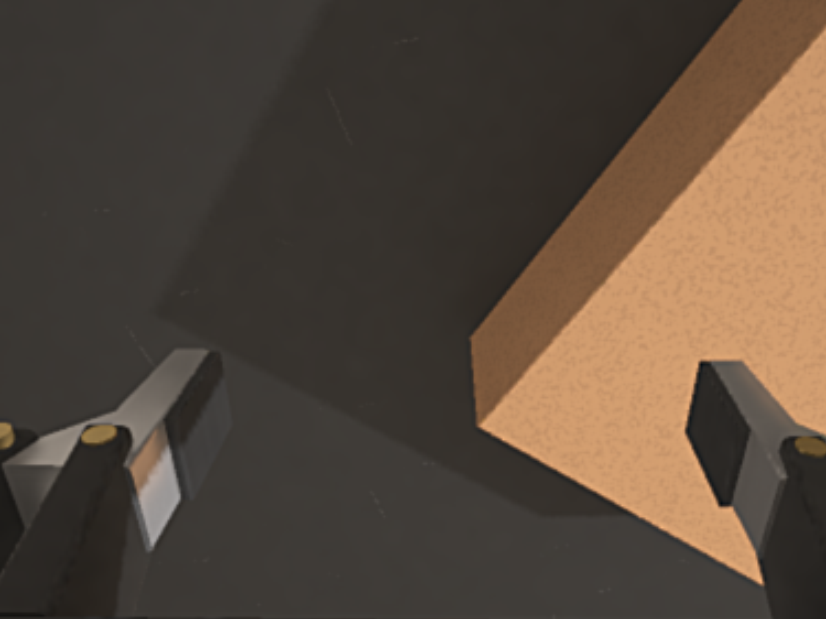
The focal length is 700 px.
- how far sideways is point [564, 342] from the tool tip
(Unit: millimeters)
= 41 right
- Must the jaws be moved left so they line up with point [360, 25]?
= yes
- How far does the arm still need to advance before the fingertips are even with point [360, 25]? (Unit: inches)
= 8.6
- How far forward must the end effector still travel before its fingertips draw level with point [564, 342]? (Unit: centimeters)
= 14.2
